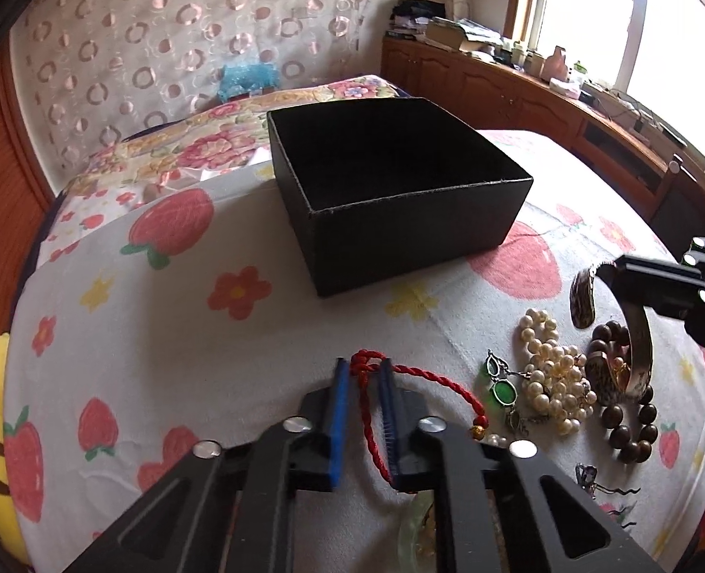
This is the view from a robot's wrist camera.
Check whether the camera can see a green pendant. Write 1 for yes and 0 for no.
1

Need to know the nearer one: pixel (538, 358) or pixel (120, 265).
pixel (538, 358)

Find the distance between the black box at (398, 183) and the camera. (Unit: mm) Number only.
207

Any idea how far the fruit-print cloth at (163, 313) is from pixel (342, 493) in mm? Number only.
132

